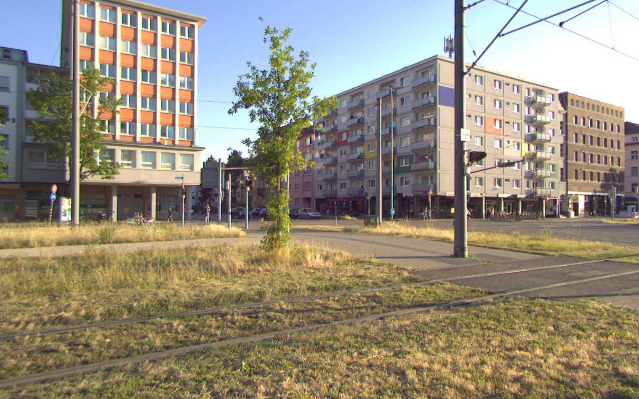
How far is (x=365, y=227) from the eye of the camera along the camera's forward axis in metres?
21.5

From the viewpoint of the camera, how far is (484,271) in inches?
372

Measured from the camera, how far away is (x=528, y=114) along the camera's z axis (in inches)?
2663

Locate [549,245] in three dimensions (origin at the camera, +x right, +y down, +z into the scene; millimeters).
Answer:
(7442, 1428, 13935)

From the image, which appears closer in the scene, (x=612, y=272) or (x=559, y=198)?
(x=612, y=272)

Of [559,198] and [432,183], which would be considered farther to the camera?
[559,198]

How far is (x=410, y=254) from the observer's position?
463 inches

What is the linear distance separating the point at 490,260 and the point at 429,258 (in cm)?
161

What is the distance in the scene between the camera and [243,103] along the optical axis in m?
9.93

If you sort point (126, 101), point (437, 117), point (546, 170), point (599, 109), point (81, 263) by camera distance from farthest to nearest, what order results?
point (599, 109), point (546, 170), point (437, 117), point (126, 101), point (81, 263)

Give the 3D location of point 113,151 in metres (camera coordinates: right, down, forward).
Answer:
(-21.51, -4.74, 41.93)

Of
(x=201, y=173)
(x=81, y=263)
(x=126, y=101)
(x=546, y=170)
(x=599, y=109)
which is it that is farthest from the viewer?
(x=599, y=109)

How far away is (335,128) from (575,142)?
138 feet

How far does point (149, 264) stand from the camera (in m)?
9.40

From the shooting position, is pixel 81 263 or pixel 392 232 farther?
pixel 392 232

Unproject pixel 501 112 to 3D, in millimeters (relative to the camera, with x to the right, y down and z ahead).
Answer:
(27328, -12611, 64035)

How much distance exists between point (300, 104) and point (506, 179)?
2421 inches

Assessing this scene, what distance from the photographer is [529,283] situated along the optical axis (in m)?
8.17

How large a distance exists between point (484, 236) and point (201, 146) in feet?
122

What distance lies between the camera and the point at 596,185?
262 ft

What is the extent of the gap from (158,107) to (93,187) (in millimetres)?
12191

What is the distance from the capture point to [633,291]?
721 centimetres

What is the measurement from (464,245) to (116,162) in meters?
32.2
